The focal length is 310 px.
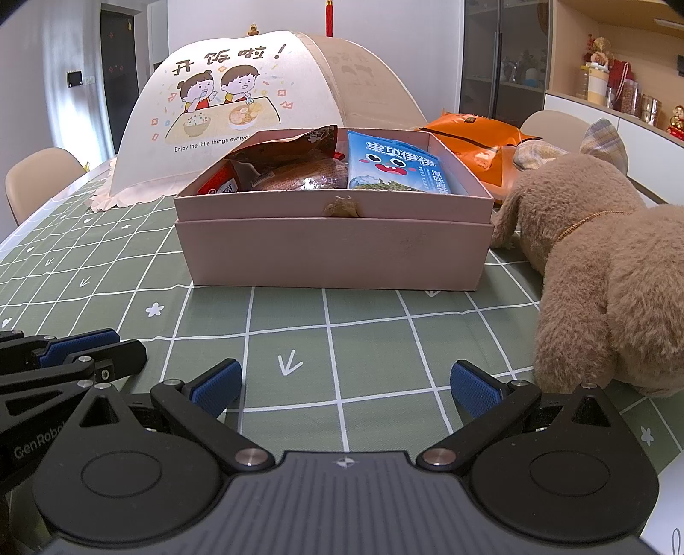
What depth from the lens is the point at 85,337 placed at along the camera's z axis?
0.414 ft

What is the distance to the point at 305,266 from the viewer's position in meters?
0.198

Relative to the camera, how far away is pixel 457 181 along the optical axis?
0.237 m

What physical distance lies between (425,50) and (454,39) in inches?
8.70

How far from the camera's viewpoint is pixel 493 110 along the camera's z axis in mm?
1370

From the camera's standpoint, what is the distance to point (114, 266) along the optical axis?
0.765 feet

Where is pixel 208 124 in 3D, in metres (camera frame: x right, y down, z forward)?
(-0.187, -0.223, 0.366)

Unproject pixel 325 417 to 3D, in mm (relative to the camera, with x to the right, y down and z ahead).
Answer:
(-9, 59, 136)

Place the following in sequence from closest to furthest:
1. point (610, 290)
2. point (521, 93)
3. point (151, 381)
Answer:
point (610, 290)
point (151, 381)
point (521, 93)

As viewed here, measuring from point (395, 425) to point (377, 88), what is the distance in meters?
0.621

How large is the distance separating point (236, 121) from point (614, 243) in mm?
428

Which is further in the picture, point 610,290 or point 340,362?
point 340,362

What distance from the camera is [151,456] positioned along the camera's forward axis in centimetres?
4.8

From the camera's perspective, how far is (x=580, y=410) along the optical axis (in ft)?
0.217

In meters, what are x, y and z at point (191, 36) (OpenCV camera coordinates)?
(-0.933, -1.524, 1.300)

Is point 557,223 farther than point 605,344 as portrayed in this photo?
Yes

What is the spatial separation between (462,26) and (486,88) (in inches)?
20.67

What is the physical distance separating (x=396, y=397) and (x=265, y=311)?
0.095 metres

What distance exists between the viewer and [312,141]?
0.252 m

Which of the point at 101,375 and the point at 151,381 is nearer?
the point at 101,375

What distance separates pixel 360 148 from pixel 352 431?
8.40 inches

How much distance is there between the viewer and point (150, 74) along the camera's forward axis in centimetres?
284.6

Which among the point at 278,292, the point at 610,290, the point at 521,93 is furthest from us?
the point at 521,93
